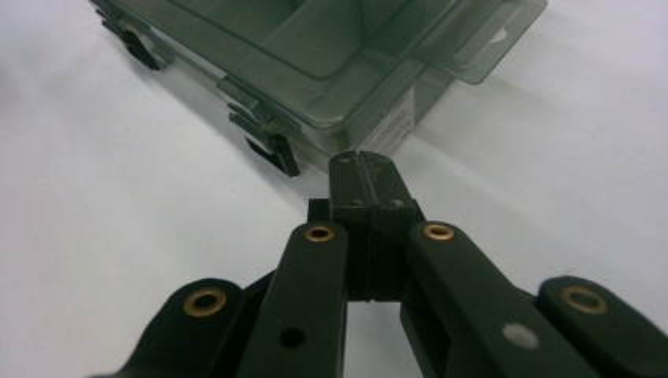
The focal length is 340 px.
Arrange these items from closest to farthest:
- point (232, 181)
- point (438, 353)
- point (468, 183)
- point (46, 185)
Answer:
point (438, 353) → point (468, 183) → point (232, 181) → point (46, 185)

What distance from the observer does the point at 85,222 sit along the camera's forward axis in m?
0.16

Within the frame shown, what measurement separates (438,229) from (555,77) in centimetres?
10.4

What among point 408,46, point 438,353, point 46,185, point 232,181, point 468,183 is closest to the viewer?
point 438,353

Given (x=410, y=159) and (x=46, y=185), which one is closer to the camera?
(x=410, y=159)

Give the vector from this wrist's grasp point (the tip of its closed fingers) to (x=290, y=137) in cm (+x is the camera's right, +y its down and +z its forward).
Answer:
(-2.4, -2.7, 1.3)

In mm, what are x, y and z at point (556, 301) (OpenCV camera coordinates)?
(39, 19, 58)

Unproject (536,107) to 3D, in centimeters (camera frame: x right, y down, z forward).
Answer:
(8.0, -3.2, 13.4)

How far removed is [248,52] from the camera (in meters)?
0.12

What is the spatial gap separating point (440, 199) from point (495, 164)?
0.03 meters

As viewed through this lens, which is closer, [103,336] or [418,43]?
[418,43]

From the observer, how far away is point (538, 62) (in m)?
0.14

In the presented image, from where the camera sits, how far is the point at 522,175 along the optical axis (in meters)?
0.12

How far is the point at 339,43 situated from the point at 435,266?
79 mm

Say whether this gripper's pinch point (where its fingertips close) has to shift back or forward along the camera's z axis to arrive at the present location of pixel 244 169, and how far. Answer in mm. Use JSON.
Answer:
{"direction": "forward", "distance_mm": 40}

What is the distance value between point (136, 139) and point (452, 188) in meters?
0.16

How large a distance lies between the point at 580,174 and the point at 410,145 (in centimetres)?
6.0

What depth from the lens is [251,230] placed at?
0.14 metres

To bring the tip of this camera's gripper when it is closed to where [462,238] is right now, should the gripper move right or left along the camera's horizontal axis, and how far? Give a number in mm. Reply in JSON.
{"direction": "right", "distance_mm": 19}

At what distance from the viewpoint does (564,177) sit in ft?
0.39

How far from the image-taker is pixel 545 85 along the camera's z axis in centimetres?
13.7

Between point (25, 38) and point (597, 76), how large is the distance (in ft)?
1.17

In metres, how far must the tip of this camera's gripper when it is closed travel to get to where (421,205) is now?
0.03

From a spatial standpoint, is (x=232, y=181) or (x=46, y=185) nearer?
(x=232, y=181)

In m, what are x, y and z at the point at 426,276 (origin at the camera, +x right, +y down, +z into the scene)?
(0.018, 0.017, 0.067)

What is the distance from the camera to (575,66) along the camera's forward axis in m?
0.14

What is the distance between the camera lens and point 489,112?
13.7 cm
